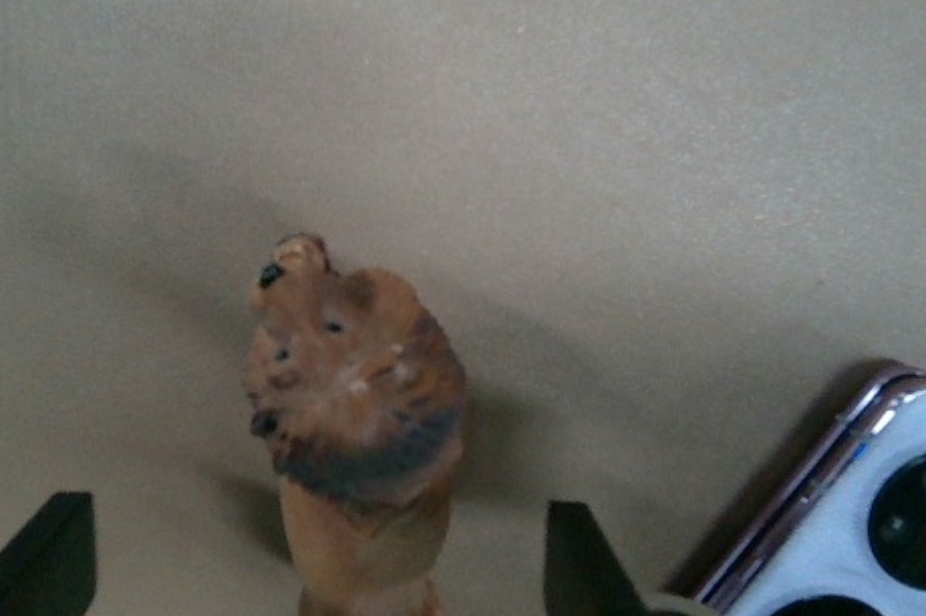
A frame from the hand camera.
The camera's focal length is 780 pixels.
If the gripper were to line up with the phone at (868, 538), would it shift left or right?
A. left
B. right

B. right

